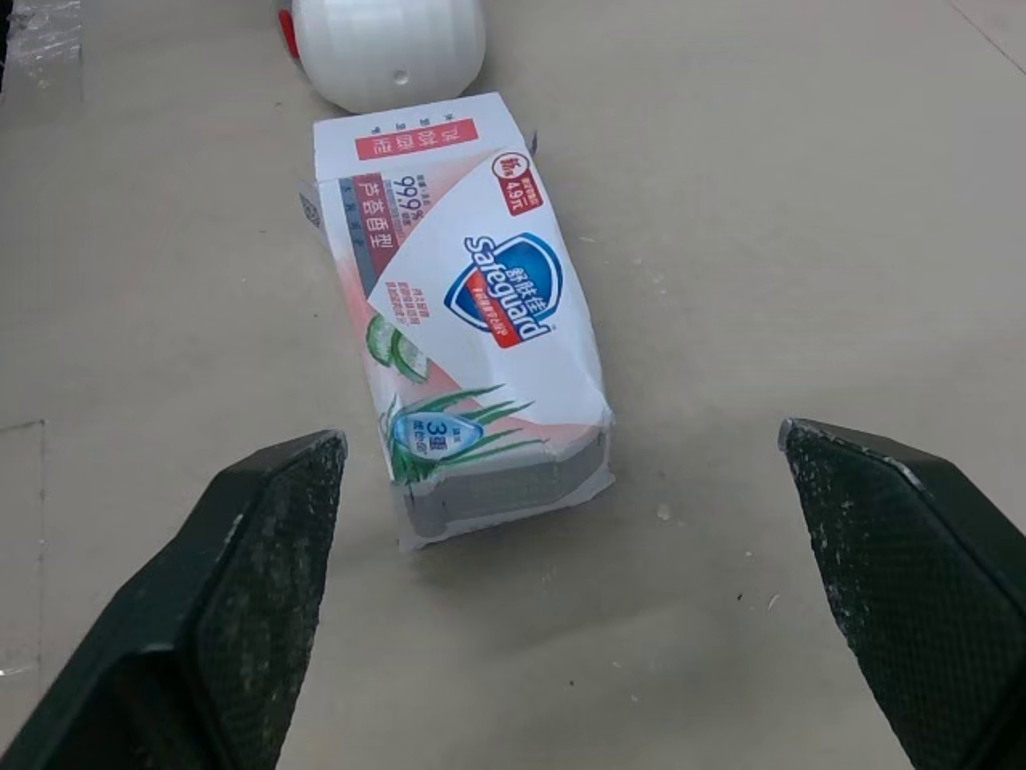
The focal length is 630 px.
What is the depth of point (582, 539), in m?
0.15
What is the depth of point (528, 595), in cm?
14.2
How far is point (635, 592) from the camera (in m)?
0.14
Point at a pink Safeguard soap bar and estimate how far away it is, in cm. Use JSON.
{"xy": [460, 287], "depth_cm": 14.8}
